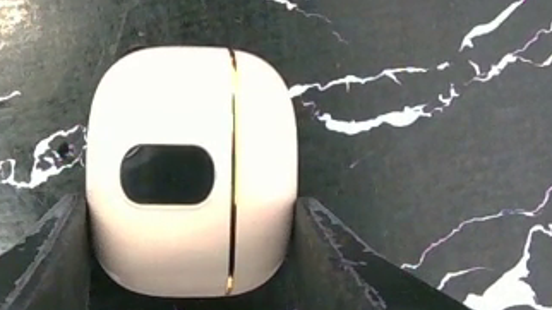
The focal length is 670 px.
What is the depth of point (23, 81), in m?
0.155
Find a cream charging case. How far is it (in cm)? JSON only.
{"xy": [191, 125], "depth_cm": 13.6}
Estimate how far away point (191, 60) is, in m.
0.142
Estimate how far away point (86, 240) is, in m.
0.131
